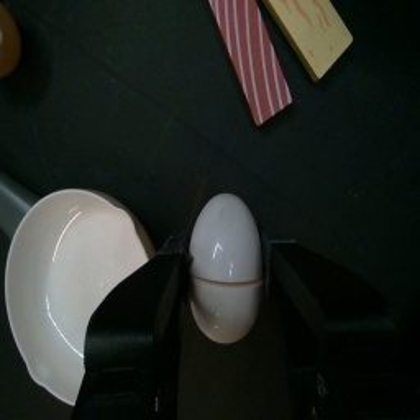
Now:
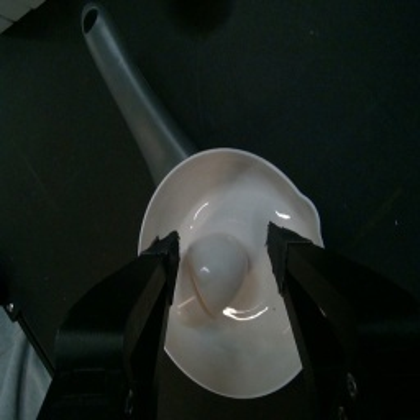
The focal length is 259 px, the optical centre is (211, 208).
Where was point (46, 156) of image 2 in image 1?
out of view
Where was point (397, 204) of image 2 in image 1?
[202, 198]
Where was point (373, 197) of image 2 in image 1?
[185, 200]
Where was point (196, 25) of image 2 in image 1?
[21, 112]
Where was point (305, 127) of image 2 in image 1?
[125, 164]
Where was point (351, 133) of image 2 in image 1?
[157, 157]
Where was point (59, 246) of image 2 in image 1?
out of view
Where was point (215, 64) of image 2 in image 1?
[45, 139]
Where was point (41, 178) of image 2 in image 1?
out of view
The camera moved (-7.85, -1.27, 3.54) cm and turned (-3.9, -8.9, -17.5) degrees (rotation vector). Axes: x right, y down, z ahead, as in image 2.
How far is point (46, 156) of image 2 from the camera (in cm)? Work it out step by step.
Match in image 1: out of view, so can't triangulate
Depth ≈ 22.5 cm
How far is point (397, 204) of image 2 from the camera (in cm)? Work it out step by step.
Match in image 1: (202, 198)
Lens distortion: small
Corrected for the turn = (202, 198) rotated by (3.9, 8.9, 17.5) degrees = (248, 184)
Disparity in x = 248 - 397 = -149 px
Pixels from centre = 248 - 211 = 37 px
Depth = (focal length * move right - pixels from centre * move ahead) / disparity = (259 * (-7.85) - 37 * 3.54) / (-149) = (-2033.15 - 130.98) / (-149) = -2164.13 / (-149) = 14.5 cm
